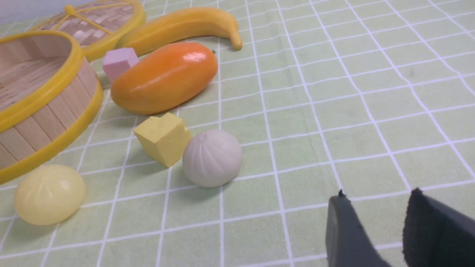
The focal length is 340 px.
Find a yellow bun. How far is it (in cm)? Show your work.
Pixel: (50, 193)
Opposite edges: (35, 169), (63, 220)
Size in the image = sqrt((63 - 35)^2 + (220 - 169)^2) = 58 px
Physical size ≈ 5.0 cm
Depth = focal length * physical size / size in the image = 340 * 5.0 / 58 = 29.3 cm
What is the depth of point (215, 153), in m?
0.270
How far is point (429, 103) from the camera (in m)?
0.315
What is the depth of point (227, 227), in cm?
26.0
